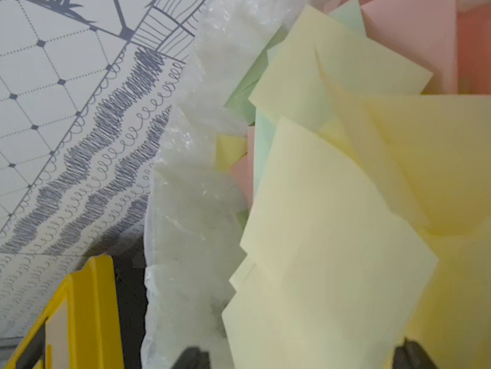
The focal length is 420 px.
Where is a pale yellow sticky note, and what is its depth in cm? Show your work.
Pixel: (488, 122)
Edges: (462, 147), (464, 95)
Size in pixels = √((464 - 462)² + (147 - 95)²) = 52 px
Real size ≈ 1.4 cm
Depth = focal length · real size / size in pixels = 420 · 1.4 / 52 = 11.3 cm
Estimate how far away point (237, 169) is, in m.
0.239
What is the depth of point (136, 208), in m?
0.586
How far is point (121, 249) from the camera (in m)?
0.676
